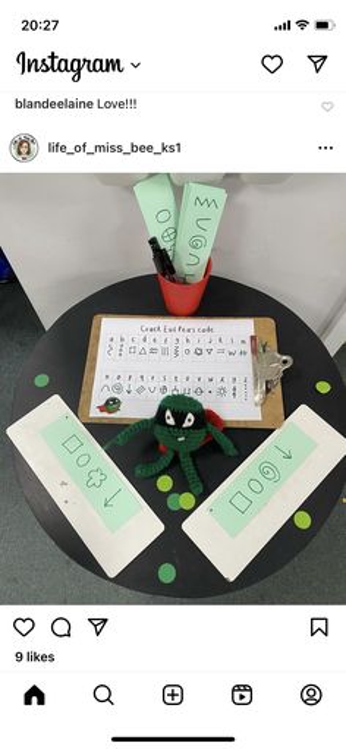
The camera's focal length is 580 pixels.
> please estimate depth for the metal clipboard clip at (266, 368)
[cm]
95.6 cm
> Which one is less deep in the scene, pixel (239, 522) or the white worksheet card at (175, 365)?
pixel (239, 522)
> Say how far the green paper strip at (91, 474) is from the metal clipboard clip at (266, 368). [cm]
33.2 cm
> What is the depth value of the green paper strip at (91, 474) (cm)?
87.9 cm
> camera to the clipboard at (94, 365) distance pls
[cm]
98.0 cm
